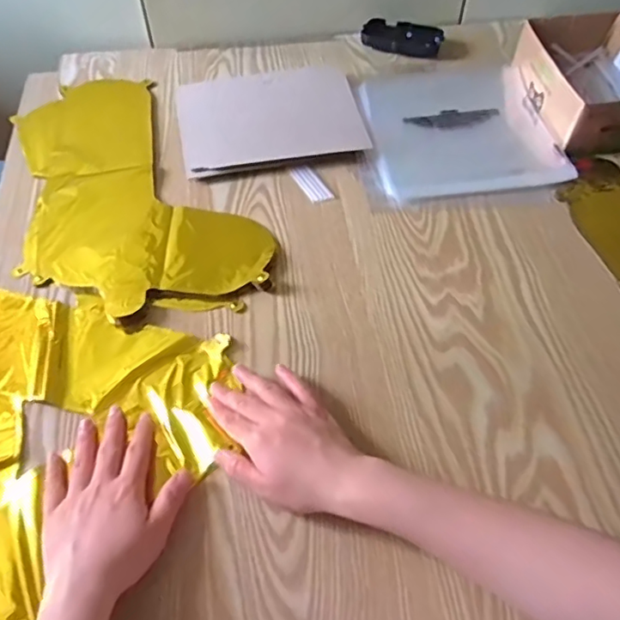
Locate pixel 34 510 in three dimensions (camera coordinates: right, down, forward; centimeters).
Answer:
(-21.8, 15.8, 43.8)

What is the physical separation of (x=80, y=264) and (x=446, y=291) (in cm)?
37.8

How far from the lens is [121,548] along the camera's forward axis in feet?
1.288

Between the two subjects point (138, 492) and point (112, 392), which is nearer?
point (138, 492)

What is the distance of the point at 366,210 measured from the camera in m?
0.642

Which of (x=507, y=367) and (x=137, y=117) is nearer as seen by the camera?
(x=507, y=367)

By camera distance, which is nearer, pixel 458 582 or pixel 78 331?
pixel 458 582

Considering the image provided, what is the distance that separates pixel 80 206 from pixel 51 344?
182mm

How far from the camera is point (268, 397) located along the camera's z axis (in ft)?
1.546

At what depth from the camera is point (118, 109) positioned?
2.406 feet

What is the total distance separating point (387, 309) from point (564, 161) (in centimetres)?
31.5

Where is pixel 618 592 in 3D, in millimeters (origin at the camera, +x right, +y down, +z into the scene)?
(181, 167, 359)

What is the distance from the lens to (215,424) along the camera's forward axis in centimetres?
48.4

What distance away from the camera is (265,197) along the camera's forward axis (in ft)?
2.130

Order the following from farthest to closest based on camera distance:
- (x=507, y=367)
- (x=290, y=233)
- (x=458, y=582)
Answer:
(x=290, y=233) → (x=507, y=367) → (x=458, y=582)

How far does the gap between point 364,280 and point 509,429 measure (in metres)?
0.193

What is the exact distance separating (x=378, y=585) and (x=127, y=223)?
431mm

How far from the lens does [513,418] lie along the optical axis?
49.6 centimetres

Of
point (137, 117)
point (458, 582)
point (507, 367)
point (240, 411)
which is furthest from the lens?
point (137, 117)

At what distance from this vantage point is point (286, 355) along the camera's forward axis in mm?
526

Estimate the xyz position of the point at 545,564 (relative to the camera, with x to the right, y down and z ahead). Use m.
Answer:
(0.145, 0.158, 0.373)

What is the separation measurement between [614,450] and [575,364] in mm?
82

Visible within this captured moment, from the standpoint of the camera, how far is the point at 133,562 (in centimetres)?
39.4
